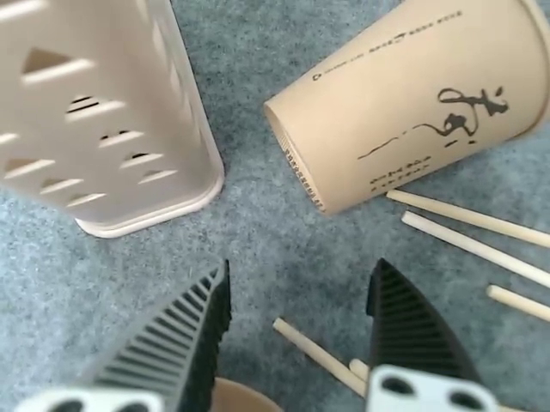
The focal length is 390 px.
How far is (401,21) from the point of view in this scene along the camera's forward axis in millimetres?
129

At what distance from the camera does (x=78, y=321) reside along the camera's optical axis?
0.170 m

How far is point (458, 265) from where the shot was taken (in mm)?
170

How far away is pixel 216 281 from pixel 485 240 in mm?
125

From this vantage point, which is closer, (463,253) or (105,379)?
(105,379)

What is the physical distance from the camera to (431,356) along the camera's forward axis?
0.272 feet

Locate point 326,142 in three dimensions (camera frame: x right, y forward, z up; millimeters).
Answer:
(17, 128, 22)

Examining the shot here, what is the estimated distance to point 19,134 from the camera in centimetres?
9.1

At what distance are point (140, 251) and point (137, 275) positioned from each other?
11mm

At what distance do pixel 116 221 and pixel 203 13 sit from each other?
4.55 inches

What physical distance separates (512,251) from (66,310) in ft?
0.645

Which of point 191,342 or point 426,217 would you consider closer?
point 191,342

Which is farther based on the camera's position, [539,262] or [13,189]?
[539,262]

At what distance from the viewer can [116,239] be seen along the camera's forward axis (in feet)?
0.582

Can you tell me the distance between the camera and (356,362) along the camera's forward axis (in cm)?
16.1

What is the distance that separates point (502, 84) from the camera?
0.124 meters

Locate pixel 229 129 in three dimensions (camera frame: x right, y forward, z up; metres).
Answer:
(-0.022, 0.187, 0.038)
